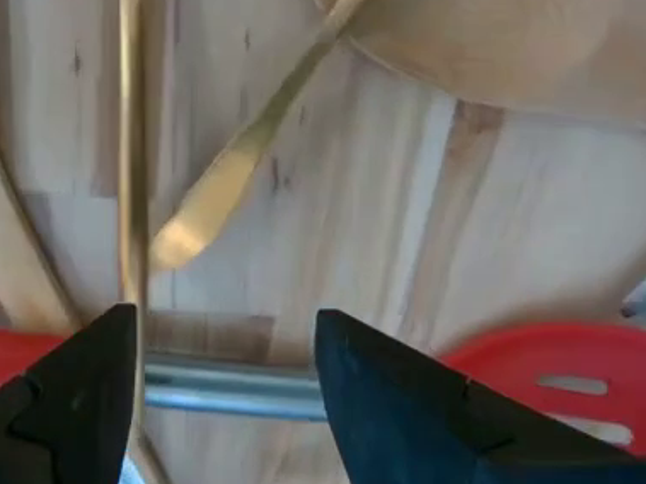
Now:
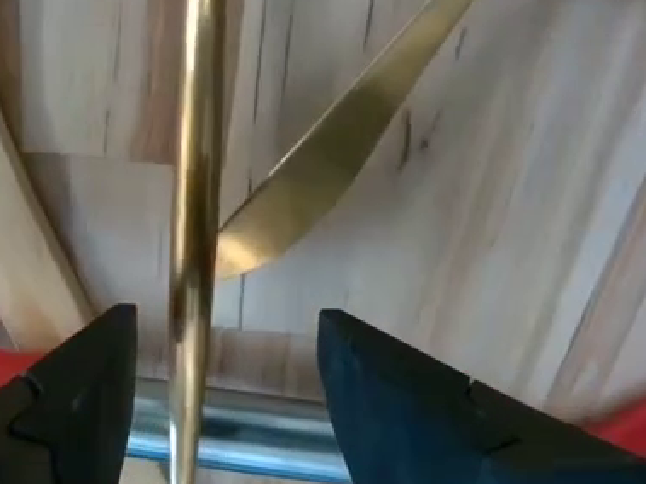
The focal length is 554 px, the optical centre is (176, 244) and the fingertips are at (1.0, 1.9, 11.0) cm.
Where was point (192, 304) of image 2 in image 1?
[135, 291]
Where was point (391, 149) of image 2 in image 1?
[265, 183]
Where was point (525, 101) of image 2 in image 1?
[349, 149]
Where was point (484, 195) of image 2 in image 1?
[332, 210]
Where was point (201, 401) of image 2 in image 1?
[145, 356]
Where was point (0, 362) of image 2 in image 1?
[7, 338]
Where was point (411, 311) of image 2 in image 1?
[293, 289]
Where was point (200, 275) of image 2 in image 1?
[139, 271]
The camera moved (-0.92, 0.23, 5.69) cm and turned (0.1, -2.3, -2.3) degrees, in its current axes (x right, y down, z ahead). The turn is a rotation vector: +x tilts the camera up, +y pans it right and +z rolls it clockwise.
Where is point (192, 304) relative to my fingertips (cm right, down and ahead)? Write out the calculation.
In image 1: (135, 291)
Lens distortion: small
Without the rotation = (135, 291) rotated by (-0.1, 2.3, 2.3) degrees = (155, 291)
Disparity in x = 155 - 192 = -37 px
Pixels from centre = 155 - 176 = -21 px
Depth = (focal length × move right - pixels from centre × move ahead) / disparity = (554 × (-0.92) - (-21) × 5.69) / (-37) = (-509.68 - (-119.49)) / (-37) = -390.19 / (-37) = 10.5 cm
Right of the camera = (x - centre x) × depth / focal length = (192 - 176) × 10.5 / 554 = 0.3 cm
Down from the camera = (y - centre y) × depth / focal length = (304 - 244) × 10.5 / 554 = 1.1 cm
Offset = (right, down, depth) - fingertips = (0.3, 1.1, 10.5) - (1.0, 1.9, 11.0) = (-0.7, -0.8, -0.5) cm
Between the fingers? yes
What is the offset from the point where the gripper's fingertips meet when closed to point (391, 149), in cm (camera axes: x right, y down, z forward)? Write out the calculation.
In image 1: (265, 183)
Lens distortion: small
Without the rotation = (265, 183) rotated by (-0.1, 2.3, 2.3) degrees = (290, 188)
Disparity in x = 290 - 391 = -101 px
Pixels from centre = 290 - 176 = 114 px
Depth = (focal length × move right - pixels from centre × move ahead) / disparity = (554 × (-0.92) - 114 × 5.69) / (-101) = (-509.68 - 648.66) / (-101) = -1158.34 / (-101) = 11.5 cm
Right of the camera = (x - centre x) × depth / focal length = (391 - 176) × 11.5 / 554 = 4.5 cm
Down from the camera = (y - centre y) × depth / focal length = (149 - 244) × 11.5 / 554 = -2.0 cm
Offset = (right, down, depth) - fingertips = (4.5, -2.0, 11.5) - (1.0, 1.9, 11.0) = (3.5, -3.9, 0.5) cm
Between the fingers? no
